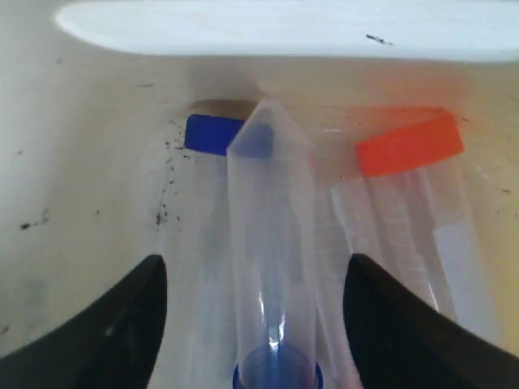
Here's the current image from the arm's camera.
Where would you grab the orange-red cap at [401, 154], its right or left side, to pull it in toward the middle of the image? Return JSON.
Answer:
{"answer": "left"}
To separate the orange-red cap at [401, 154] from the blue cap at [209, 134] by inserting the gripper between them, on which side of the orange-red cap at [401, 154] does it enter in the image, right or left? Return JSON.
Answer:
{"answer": "left"}
